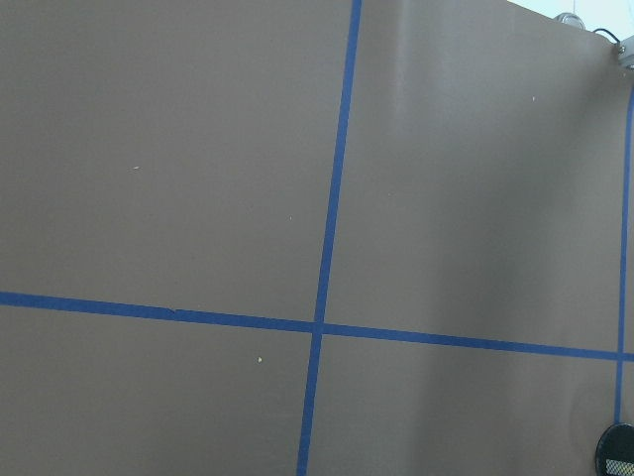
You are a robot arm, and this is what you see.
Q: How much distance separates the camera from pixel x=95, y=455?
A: Looking through the camera, pixel x=95, y=455 is about 369 mm away.
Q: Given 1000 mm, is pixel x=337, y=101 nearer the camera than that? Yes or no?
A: yes
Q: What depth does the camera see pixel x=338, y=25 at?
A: The z-distance from the camera to pixel x=338, y=25 is 465 mm.
